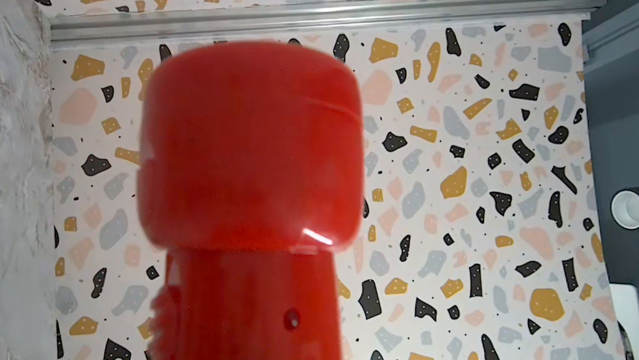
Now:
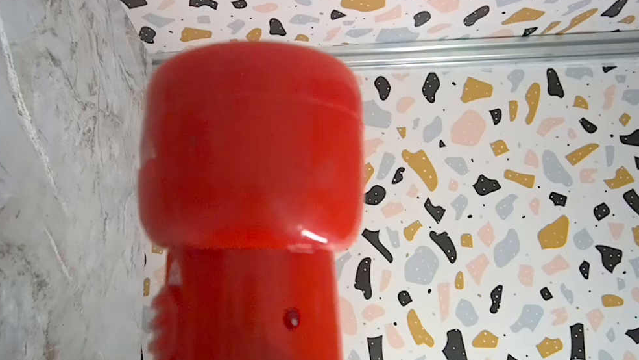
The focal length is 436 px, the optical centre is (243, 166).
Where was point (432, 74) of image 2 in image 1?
[342, 35]
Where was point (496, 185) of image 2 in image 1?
[403, 141]
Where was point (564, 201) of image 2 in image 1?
[463, 153]
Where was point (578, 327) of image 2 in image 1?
[476, 268]
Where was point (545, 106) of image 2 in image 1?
[445, 65]
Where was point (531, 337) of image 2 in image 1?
[436, 280]
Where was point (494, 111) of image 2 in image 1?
[400, 70]
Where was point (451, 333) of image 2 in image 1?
[366, 283]
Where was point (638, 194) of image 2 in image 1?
[524, 143]
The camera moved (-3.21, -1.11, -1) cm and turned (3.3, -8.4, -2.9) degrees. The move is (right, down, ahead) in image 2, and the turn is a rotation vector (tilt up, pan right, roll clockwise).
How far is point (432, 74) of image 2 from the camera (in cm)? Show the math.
Match in image 1: (342, 35)
Lens distortion: small, but non-square pixels can throw off triangulation
Depth by eye ≈ 74.8 cm
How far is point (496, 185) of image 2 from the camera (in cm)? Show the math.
Match in image 1: (403, 141)
Lens distortion: small
Without the rotation = (403, 141) rotated by (-3.3, 8.4, 2.9) degrees = (480, 176)
Disparity in x = 480 - 496 = -16 px
Pixels from centre = 480 - 243 = 237 px
Depth = (focal length * move right - pixels from centre * move ahead) / disparity = (436 * (-3.21) - 237 * (-1)) / (-16) = (-1399.56 - (-237)) / (-16) = -1162.56 / (-16) = 72.7 cm
